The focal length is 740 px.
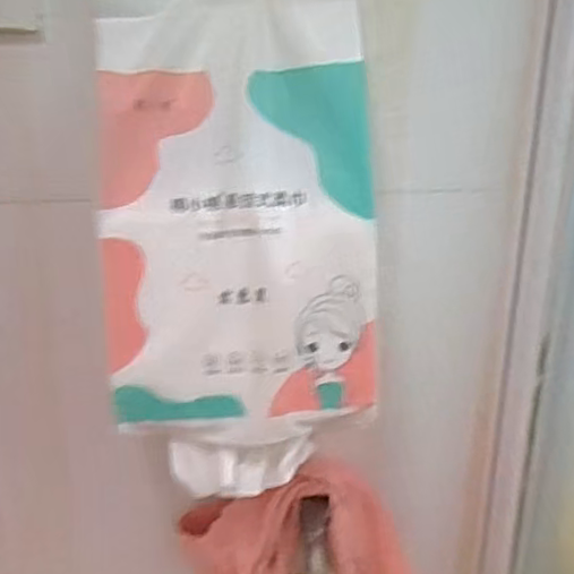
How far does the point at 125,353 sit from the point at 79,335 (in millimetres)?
119

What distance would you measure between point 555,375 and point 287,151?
0.299 metres

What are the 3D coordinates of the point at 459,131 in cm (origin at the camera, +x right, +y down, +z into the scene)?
(14.1, -12.7, 61.0)

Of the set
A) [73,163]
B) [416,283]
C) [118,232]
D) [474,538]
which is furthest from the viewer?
[474,538]

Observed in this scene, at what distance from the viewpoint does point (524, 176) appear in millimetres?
609

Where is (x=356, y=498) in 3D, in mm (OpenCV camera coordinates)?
(63, 194, 681)

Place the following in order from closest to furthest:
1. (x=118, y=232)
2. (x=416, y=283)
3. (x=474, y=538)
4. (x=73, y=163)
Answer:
(x=118, y=232)
(x=73, y=163)
(x=416, y=283)
(x=474, y=538)

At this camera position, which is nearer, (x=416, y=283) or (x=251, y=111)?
(x=251, y=111)

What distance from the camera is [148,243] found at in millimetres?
525

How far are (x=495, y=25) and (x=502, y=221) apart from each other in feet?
0.514

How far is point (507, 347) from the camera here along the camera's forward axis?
0.662m

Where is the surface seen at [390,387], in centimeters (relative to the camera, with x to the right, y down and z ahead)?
(9.7, 9.5, 70.0)

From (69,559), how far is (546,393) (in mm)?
470

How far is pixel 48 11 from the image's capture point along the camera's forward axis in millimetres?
538

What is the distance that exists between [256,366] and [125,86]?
22.0 centimetres

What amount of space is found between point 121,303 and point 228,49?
0.200 meters

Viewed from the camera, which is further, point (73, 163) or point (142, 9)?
point (73, 163)

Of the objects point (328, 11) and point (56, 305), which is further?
point (56, 305)

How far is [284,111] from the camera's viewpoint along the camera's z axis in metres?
0.537

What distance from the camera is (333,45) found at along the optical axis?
54.3cm

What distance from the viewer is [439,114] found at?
1.992 feet

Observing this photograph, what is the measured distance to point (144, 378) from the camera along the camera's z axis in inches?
21.15

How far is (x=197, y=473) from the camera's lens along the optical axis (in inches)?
22.50
